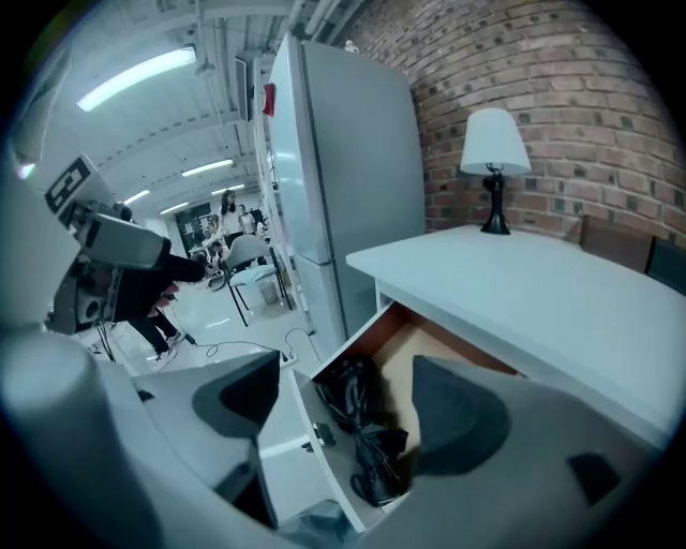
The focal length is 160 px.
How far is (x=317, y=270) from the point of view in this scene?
1.750ft

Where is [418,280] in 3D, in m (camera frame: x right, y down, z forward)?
(0.103, 0.008, 0.211)

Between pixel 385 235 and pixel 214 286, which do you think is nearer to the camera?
pixel 385 235

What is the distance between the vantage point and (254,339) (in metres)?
1.18

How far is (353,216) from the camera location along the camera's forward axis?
0.51 m

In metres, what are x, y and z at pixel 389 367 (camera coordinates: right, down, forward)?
(0.110, 0.225, 0.351)

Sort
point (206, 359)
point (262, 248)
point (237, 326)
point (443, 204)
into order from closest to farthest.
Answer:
point (443, 204)
point (206, 359)
point (237, 326)
point (262, 248)

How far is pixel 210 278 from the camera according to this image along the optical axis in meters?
2.46

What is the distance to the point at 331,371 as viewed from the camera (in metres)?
0.34

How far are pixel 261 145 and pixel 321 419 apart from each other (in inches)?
45.75

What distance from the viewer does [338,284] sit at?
0.55 meters

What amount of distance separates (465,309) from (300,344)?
3.760 feet

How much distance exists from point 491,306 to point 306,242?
53.6 cm

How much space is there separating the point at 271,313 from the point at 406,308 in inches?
56.05

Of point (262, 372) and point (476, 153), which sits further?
point (476, 153)

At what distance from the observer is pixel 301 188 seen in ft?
1.41

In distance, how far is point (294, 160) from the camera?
16.42 inches
